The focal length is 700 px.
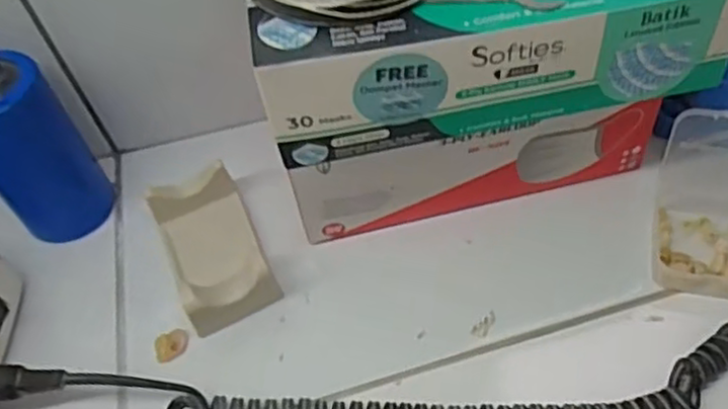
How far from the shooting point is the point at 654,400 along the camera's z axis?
1.031ft

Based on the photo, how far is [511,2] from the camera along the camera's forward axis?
0.922 ft

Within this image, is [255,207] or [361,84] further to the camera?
[255,207]

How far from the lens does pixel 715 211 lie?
1.240 feet

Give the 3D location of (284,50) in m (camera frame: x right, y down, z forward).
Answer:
(-0.030, -0.061, 0.277)

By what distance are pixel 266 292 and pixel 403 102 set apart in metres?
0.145

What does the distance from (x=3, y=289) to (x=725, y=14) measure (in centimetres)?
37.2

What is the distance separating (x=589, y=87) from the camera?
0.305 metres

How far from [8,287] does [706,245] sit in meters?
0.367

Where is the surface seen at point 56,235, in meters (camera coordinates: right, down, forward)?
(-0.171, 0.016, 0.421)

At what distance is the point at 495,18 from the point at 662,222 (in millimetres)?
171

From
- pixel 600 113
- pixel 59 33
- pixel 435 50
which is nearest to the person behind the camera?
pixel 435 50

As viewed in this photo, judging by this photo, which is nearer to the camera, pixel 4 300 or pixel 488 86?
pixel 488 86

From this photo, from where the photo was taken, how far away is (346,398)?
343 mm

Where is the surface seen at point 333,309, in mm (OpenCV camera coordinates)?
(-14, 55, 379)

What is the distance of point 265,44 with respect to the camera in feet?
0.914

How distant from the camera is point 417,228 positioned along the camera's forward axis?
0.394 m

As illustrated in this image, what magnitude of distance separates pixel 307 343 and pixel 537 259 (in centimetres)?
13.5

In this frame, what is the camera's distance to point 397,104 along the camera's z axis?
0.294 meters

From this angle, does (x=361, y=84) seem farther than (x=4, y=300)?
No

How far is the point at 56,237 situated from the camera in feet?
1.381

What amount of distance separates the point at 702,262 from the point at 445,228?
0.140m

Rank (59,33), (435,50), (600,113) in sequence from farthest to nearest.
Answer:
(59,33) > (600,113) > (435,50)
